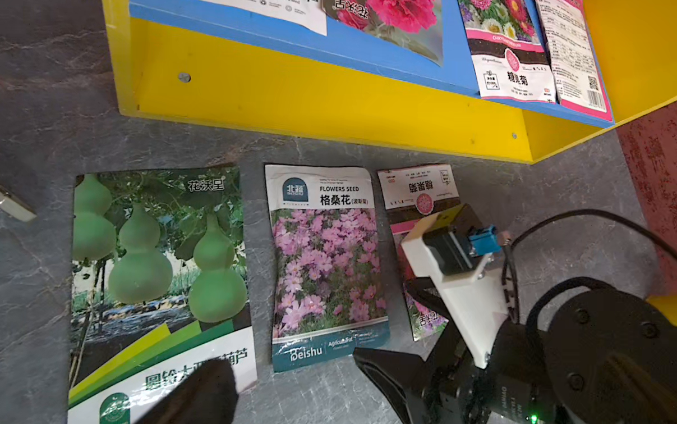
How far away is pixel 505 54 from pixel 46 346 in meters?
0.419

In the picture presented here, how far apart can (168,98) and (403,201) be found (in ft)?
0.808

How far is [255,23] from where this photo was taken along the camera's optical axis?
249mm

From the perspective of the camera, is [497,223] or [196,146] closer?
[196,146]

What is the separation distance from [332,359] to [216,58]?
0.281m

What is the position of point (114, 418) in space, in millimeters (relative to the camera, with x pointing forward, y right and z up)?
(307, -144, -126)

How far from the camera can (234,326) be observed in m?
0.345

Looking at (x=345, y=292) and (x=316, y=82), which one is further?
(x=316, y=82)

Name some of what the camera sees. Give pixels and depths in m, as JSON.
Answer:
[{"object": "gourd bag", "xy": [158, 287], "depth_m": 0.330}]

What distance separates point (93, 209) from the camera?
32.7cm

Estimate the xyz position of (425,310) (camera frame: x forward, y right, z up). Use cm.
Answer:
(41.2, 9.7, -9.8)

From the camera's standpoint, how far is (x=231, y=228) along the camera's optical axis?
0.358 meters

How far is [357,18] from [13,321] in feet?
0.978

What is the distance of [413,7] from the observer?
301mm

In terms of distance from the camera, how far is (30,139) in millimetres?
325

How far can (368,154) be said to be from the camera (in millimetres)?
430

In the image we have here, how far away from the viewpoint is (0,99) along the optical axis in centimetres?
32.4

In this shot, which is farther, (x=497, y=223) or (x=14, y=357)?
(x=497, y=223)
